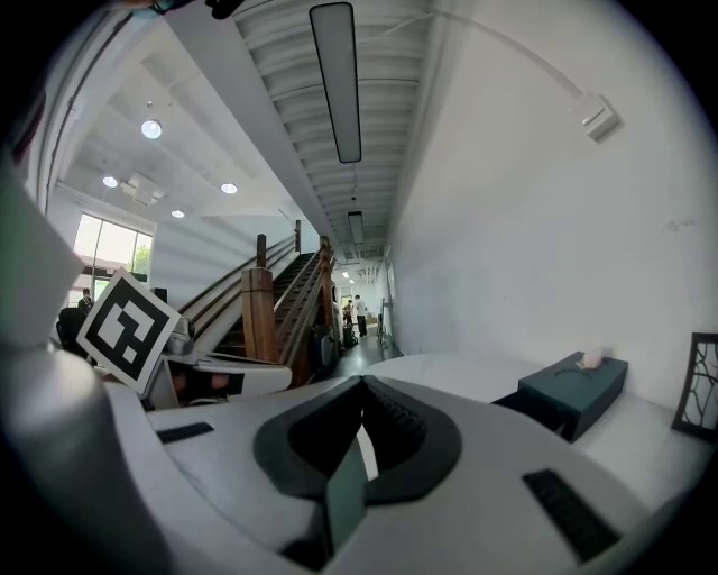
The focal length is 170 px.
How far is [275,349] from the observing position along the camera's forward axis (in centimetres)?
102.3

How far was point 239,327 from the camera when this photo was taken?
219.8cm

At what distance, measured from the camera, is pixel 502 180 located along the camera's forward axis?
446 mm

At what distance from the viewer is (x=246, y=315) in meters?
0.967

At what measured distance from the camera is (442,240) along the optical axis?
104.6cm

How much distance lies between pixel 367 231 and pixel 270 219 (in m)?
2.377

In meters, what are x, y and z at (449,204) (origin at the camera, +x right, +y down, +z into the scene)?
(0.523, -0.508, 0.878)

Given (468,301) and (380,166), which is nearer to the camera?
(468,301)

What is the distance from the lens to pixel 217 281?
6.836 ft

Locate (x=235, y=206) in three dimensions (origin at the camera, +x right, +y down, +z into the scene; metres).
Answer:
(-2.419, -1.622, 2.616)

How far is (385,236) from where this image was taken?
362.9cm

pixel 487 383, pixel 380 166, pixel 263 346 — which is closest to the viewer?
pixel 487 383

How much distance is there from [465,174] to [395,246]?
2077 mm

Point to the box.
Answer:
[572, 388]

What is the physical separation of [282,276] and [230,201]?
73.06 inches

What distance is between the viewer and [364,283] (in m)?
4.030

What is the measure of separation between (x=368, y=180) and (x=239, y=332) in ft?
8.884

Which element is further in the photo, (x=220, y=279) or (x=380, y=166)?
(x=220, y=279)
